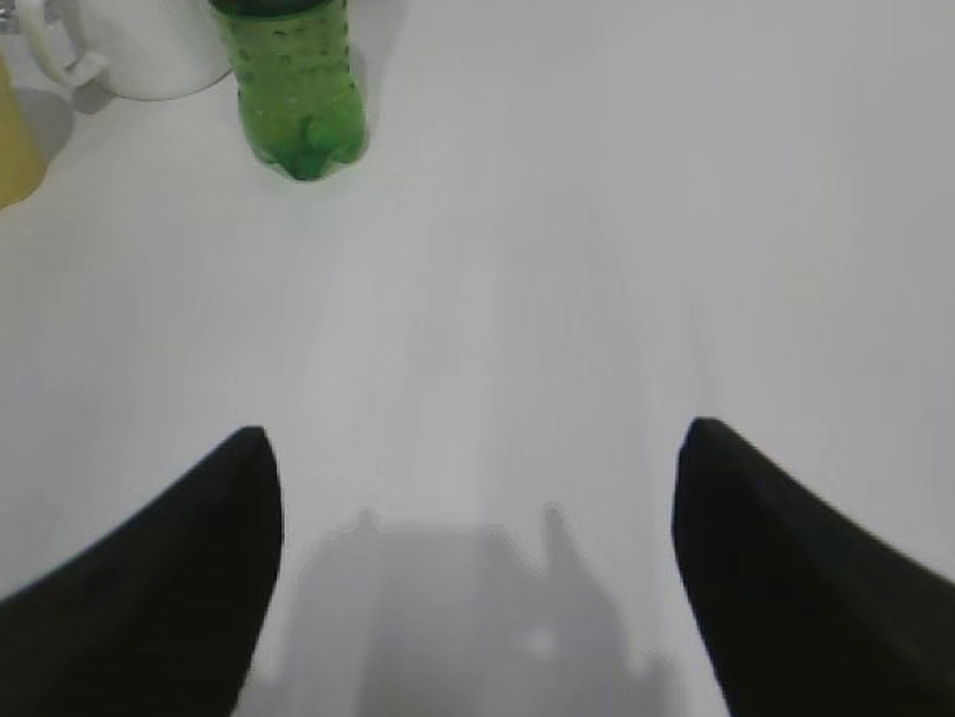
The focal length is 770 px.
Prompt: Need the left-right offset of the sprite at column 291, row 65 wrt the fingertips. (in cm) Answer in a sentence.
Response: The lateral shift required before the jaws line up with the sprite at column 291, row 65 is 6.9 centimeters to the left.

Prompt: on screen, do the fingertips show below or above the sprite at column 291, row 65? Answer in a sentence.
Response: The fingertips appear below the sprite at column 291, row 65 in the picture.

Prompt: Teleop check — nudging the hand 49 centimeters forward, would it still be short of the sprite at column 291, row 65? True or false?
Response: False

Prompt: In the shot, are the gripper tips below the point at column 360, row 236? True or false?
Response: True.

